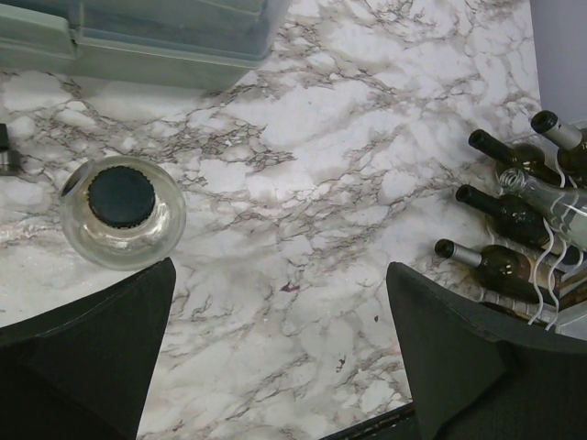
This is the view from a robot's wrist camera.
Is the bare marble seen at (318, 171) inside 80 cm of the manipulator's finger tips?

Yes.

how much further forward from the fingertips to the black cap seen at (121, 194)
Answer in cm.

3.2

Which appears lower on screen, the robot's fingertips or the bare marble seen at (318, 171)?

The robot's fingertips.

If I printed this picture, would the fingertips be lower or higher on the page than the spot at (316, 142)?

Lower.

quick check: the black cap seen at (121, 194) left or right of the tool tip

left

